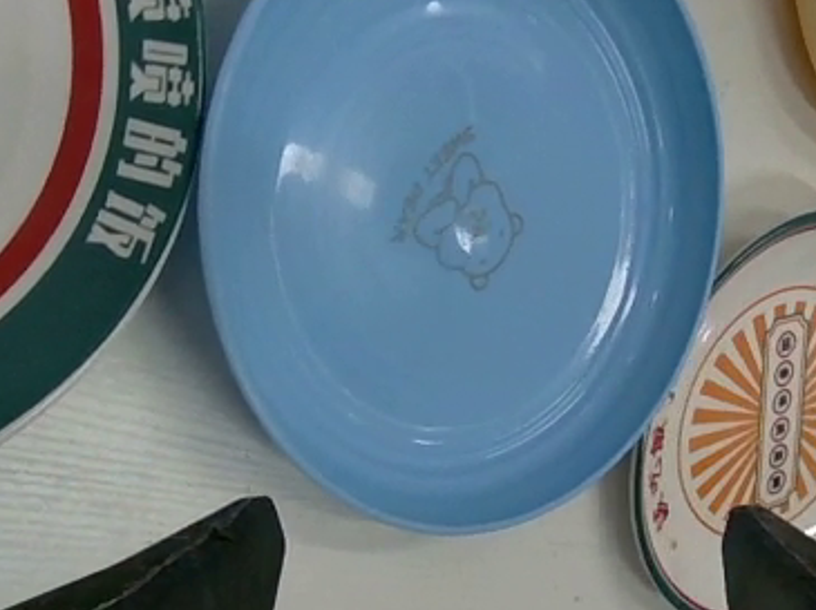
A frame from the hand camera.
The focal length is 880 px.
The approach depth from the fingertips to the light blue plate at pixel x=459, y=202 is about 0.149 m.
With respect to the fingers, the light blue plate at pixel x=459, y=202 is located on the left.
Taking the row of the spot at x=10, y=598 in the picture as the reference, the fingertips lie above it.
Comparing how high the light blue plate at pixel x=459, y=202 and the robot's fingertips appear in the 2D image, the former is higher.
